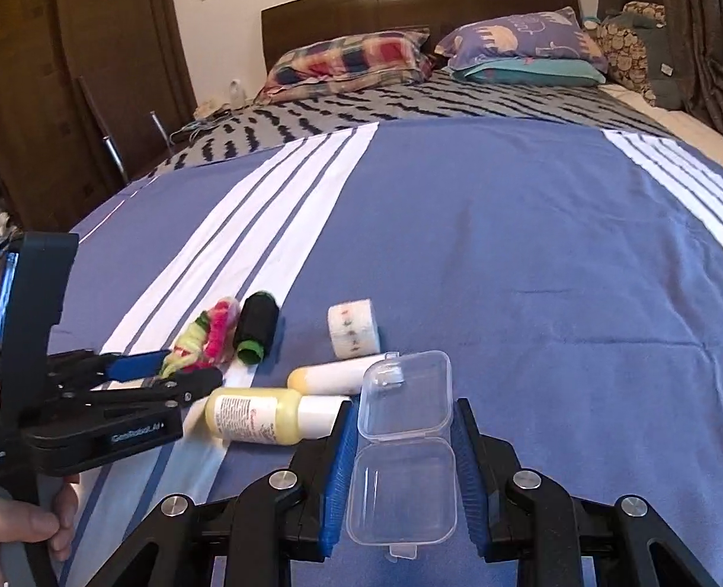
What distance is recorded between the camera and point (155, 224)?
53.0 centimetres

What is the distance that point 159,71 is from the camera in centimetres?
150.7

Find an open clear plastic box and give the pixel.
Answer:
[404, 450]

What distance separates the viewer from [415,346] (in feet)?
0.737

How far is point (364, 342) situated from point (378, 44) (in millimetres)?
1336

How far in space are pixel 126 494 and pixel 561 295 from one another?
12.96 inches

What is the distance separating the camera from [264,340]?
23.1cm

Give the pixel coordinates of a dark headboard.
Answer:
(419, 6)

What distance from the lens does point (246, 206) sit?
479 mm

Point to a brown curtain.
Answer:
(721, 65)

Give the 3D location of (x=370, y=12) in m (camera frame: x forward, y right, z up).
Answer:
(1.303, -0.003, 1.289)

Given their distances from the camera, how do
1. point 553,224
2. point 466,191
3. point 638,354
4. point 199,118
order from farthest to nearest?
point 199,118 → point 466,191 → point 553,224 → point 638,354

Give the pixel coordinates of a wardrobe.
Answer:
[45,83]

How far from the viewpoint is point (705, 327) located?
185 mm

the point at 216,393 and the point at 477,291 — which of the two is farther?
the point at 477,291

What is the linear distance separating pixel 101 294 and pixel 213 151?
65.7 cm

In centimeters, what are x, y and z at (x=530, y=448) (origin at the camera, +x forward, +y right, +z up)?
(15.4, 8.2, -7.5)

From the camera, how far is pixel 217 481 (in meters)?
0.173

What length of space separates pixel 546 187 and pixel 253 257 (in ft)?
1.098

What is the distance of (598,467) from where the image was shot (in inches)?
5.36

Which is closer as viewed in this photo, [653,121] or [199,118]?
[653,121]
